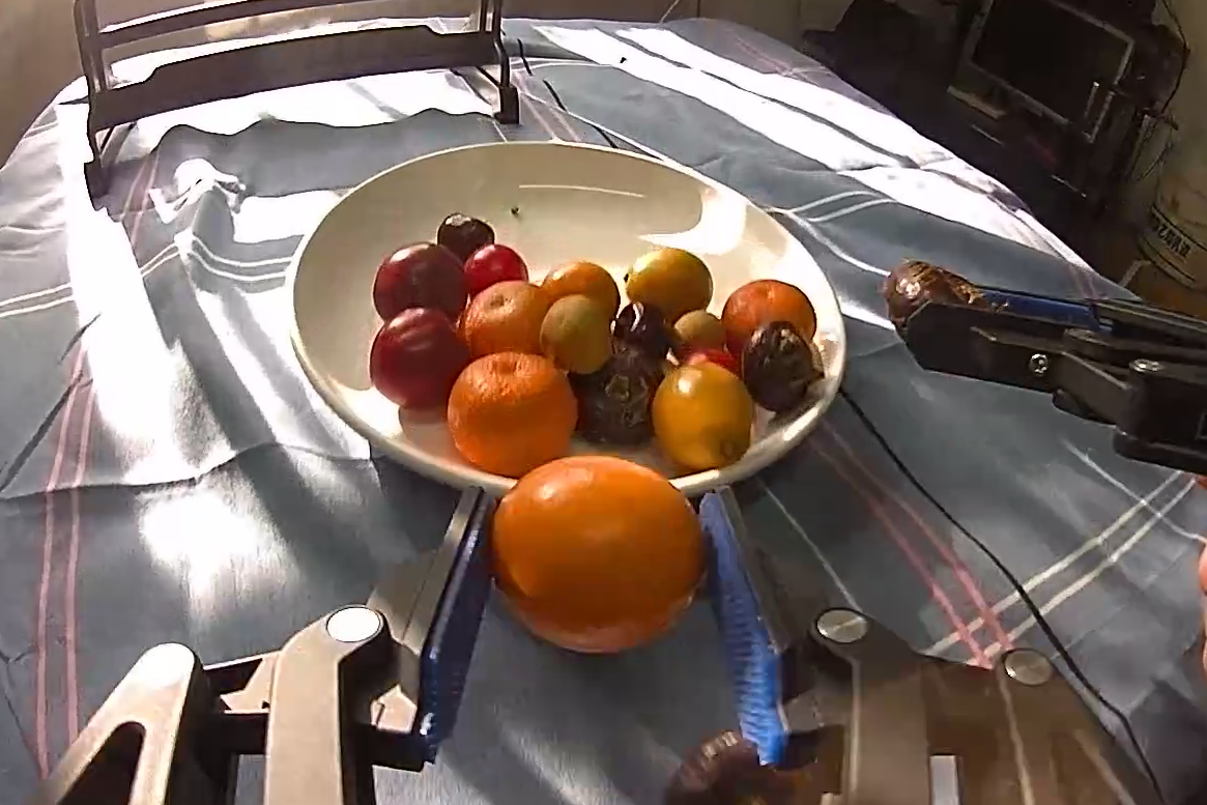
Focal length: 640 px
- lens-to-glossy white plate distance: 13 inches
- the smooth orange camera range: 4 inches
